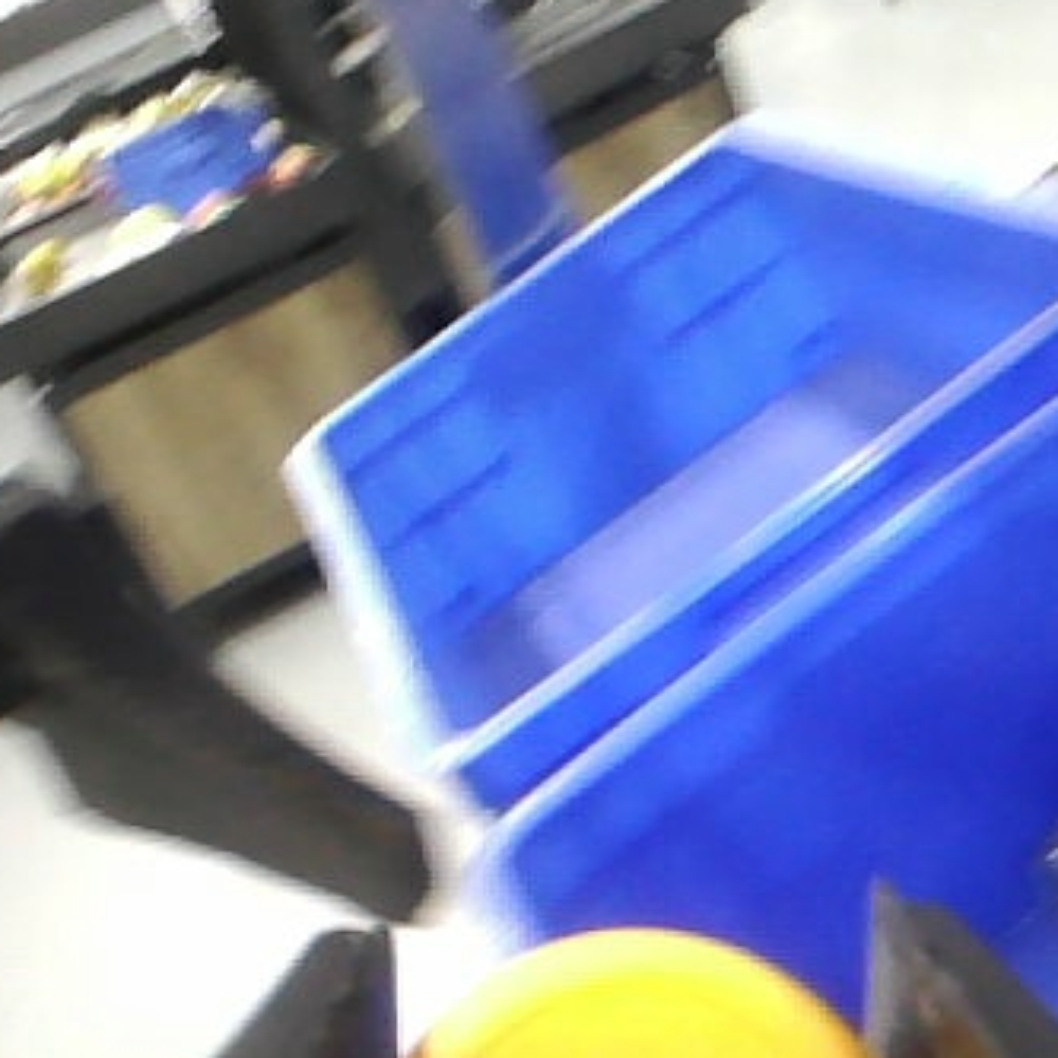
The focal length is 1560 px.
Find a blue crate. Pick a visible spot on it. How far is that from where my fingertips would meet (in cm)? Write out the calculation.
Where the fingertips would meet: pixel (644, 1035), depth ~ 11.7 cm
Blue crate: pixel (624, 459), depth ~ 95.0 cm
Forward = object depth - fingertip depth = 95.0 - 11.7 = 83.3 cm
Right of the fingertips ~ 0.9 cm
Down from the fingertips ~ -12.1 cm
Total distance = sqrt(forward**2 + right**2 + down**2) = sqrt(83.3**2 + 0.9**2 + (-12.1)**2) = 84.2 cm
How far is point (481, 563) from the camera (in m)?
0.945
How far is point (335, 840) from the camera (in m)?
0.235
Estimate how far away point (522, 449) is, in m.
0.929
